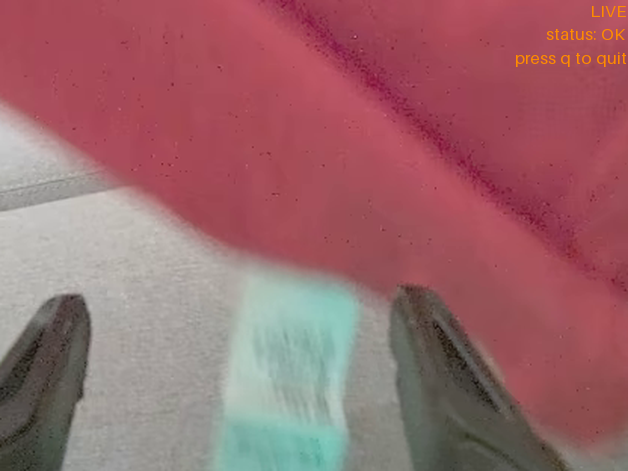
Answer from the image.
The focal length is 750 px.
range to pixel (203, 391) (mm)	269
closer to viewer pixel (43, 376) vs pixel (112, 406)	pixel (43, 376)
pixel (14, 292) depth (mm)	344
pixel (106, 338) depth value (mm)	302
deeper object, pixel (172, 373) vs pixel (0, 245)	pixel (0, 245)
